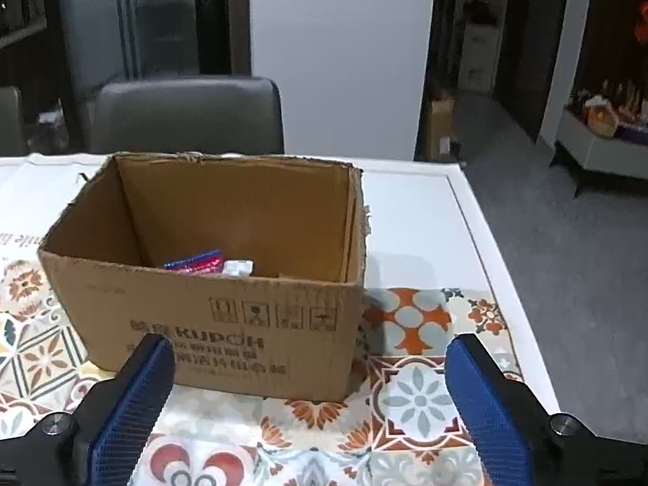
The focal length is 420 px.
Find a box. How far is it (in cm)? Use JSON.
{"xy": [278, 331], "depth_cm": 26.8}
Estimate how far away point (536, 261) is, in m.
1.561
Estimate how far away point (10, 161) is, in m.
0.686
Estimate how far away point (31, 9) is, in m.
2.409
